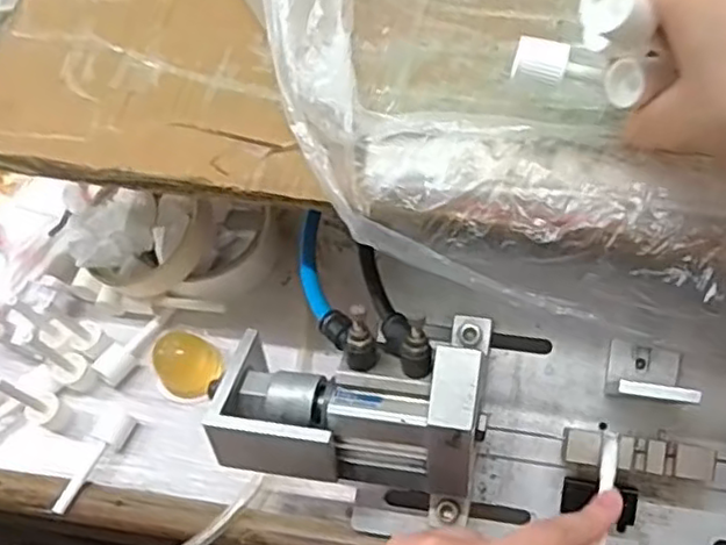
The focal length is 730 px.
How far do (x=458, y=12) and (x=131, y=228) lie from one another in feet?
0.765

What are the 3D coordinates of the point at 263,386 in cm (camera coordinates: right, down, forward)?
(-4.9, 5.8, 37.0)

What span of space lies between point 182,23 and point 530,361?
24.8 centimetres

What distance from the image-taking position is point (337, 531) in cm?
39.5

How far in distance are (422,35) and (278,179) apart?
0.102 meters

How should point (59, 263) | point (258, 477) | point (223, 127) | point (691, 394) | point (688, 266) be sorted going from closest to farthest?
point (688, 266) → point (691, 394) → point (223, 127) → point (258, 477) → point (59, 263)

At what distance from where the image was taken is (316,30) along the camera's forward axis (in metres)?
0.335

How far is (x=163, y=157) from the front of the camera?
35.2cm

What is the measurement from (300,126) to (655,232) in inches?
5.84

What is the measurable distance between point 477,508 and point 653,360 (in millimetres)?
120

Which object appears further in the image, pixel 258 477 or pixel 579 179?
pixel 258 477

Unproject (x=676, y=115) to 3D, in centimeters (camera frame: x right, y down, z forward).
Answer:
(11.0, -5.5, 25.0)

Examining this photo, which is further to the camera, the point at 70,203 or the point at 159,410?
the point at 70,203

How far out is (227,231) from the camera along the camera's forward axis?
0.506 metres

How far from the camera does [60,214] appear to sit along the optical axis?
19.31 inches

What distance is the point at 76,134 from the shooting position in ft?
1.211

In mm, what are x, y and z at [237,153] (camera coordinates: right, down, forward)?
(-55, -53, 347)

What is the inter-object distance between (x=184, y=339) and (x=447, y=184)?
0.686ft

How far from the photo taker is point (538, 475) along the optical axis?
36.9 cm

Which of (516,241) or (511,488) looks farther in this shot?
(511,488)

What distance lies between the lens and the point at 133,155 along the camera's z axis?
35.6cm

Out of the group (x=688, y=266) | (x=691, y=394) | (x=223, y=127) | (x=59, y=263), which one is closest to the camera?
(x=688, y=266)

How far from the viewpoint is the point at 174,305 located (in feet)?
1.565
